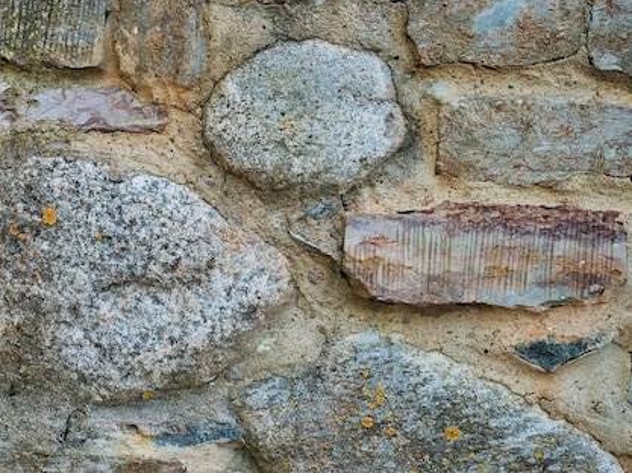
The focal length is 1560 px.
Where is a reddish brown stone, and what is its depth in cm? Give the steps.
Pixel: (485, 256)
Endpoints: (343, 256), (625, 253)
Size in pixels = sqrt((625 - 343)^2 + (256 - 253)^2) = 282 px
Physical size ≈ 25.9 cm
Depth = focal length * physical size / size in pixels = 1560 * 25.9 / 282 = 143.3 cm
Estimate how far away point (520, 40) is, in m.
1.42
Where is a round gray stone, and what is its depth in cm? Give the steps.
Pixel: (305, 117)
Endpoints: (205, 126), (400, 109)
Size in pixels = sqrt((400 - 205)^2 + (126 - 109)^2) = 196 px
Physical size ≈ 18.0 cm
Depth = focal length * physical size / size in pixels = 1560 * 18.0 / 196 = 143.3 cm
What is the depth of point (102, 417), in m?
1.46
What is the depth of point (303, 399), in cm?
146.1
